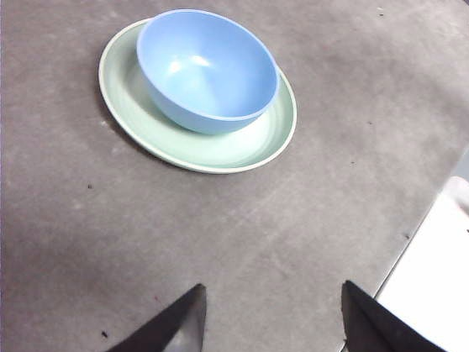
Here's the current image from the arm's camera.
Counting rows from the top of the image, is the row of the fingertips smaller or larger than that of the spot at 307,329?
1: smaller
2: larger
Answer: 1
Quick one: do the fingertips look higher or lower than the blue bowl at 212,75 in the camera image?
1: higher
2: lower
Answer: 2
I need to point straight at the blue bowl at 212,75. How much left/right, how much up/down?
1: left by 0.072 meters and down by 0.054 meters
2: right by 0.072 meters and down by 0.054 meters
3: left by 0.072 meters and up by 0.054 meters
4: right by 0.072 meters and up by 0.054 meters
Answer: 3
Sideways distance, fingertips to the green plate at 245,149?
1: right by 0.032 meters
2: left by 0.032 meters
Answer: 2
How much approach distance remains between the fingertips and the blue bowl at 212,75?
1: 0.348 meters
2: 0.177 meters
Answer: 1
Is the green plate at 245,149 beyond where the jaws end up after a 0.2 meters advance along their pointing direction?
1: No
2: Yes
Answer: 2
